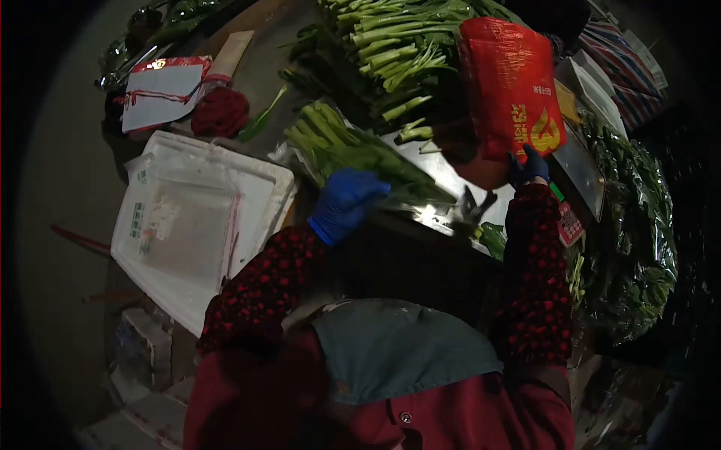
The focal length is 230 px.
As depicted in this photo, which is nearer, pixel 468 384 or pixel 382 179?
pixel 468 384

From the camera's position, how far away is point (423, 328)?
26.5cm

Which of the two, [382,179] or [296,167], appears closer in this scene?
[382,179]

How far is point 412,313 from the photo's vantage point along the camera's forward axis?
311 mm

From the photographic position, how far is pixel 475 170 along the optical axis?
59.0cm

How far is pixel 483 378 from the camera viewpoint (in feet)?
0.567

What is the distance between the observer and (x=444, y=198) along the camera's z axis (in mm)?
391

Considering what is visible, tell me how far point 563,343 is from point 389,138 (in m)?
0.545

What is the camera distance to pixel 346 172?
1.255 feet

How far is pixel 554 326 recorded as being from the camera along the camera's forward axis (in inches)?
7.63

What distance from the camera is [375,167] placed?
0.382m

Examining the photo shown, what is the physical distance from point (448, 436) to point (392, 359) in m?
0.100

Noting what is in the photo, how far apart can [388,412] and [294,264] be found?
0.224m

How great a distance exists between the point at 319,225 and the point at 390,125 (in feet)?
1.174

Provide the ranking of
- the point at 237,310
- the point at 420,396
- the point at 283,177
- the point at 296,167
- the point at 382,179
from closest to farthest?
the point at 420,396 → the point at 237,310 → the point at 382,179 → the point at 283,177 → the point at 296,167

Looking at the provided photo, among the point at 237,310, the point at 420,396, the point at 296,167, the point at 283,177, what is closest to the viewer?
the point at 420,396

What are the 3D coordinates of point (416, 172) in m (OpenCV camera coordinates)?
(0.085, -0.120, 0.402)

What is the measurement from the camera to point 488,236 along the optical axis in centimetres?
50.3

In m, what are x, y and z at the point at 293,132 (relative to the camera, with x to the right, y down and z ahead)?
(-0.180, -0.253, 0.488)

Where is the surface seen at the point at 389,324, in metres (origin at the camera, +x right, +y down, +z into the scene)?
(0.025, 0.107, 0.273)

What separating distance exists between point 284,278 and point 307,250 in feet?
0.172

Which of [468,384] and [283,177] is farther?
[283,177]

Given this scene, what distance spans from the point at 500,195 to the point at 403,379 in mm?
541
